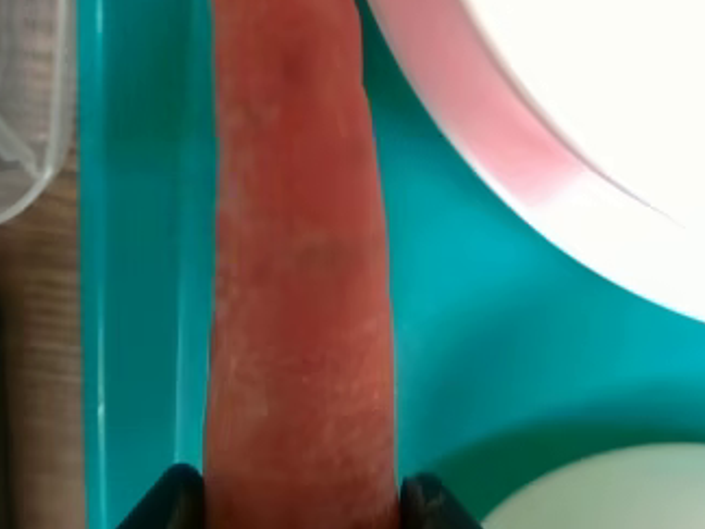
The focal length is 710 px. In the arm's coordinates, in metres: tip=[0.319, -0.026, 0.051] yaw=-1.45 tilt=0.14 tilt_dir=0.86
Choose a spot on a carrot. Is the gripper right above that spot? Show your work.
Carrot: at (299, 406)
Spot straight below the gripper: (297, 502)
Error right in the picture ≈ 0.000 m
Error up in the picture ≈ 0.019 m
Picture right, in the arm's axes = (cos(yaw), sin(yaw)) = (cos(-1.45), sin(-1.45)) = (0.121, -0.993)
Picture up, in the arm's axes = (-sin(yaw), cos(yaw)) = (0.993, 0.121)
Move = error right × picture right + error up × picture up = 0.000 × (0.121, -0.993) + 0.019 × (0.993, 0.121) = (0.019, 0.002) m
Target = tip + move = (0.319, -0.026) + (0.019, 0.002) = (0.338, -0.024) m
Length of the move = √(0.019² + 0.002²) = 0.019 m
Lined up (within 0.02 m)? 0.019 < 0.02, so yes
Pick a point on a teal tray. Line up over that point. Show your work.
Teal tray: at (555, 371)
Spot straight below the gripper: (297, 502)
Error right in the picture ≈ 0.047 m
Error up in the picture ≈ -0.008 m (measured parallel to the ground, though from here the point appears above the landing spot)
Picture right, in the arm's axes = (cos(yaw), sin(yaw)) = (cos(-1.45), sin(-1.45)) = (0.121, -0.993)
Picture up, in the arm's axes = (-sin(yaw), cos(yaw)) = (0.993, 0.121)
Move = error right × picture right + error up × picture up = 0.047 × (0.121, -0.993) + (-0.008) × (0.993, 0.121) = (-0.002, -0.048) m
Target = tip + move = (0.319, -0.026) + (-0.002, -0.048) = (0.317, -0.074) m
Length of the move = √((-0.002)² + (-0.048)²) = 0.048 m
Lined up already (within 0.02 m)? 0.048 ≥ 0.02, so no
